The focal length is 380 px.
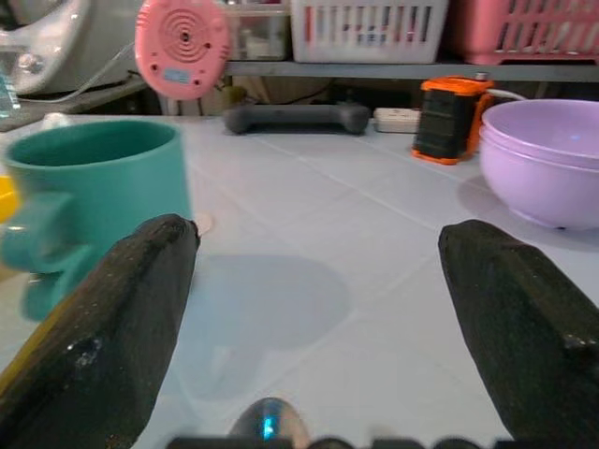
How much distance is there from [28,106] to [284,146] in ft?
1.785

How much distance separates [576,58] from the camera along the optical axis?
1.775ft

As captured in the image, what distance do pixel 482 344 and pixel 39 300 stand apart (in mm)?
159

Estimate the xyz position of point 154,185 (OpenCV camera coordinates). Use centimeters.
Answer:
(-6.5, -1.5, 17.2)

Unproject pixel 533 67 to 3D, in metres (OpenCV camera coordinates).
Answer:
(0.342, -0.217, 0.540)

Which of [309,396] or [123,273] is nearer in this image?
[123,273]

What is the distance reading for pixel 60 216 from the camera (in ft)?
0.497

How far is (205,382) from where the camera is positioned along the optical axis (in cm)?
17.6

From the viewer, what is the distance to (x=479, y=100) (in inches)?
16.04

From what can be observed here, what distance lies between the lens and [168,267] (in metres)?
0.081

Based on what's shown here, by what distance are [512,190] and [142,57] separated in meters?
0.511

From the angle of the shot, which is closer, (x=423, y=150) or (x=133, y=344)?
(x=133, y=344)

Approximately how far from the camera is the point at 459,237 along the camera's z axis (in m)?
0.088

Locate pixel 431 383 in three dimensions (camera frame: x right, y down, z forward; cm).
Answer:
(6.3, 7.6, 17.4)

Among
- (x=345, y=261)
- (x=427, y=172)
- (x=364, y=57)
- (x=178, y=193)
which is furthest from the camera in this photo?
(x=364, y=57)

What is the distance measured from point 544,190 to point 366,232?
133mm

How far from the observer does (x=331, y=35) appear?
0.555 metres

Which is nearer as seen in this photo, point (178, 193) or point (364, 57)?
point (178, 193)

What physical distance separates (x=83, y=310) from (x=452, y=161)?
42.8 centimetres

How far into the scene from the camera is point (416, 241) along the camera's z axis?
28.3 cm

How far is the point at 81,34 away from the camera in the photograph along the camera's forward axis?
76.1 centimetres

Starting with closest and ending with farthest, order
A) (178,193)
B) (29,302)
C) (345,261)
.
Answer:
(29,302) < (178,193) < (345,261)

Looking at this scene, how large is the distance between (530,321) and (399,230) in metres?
0.238
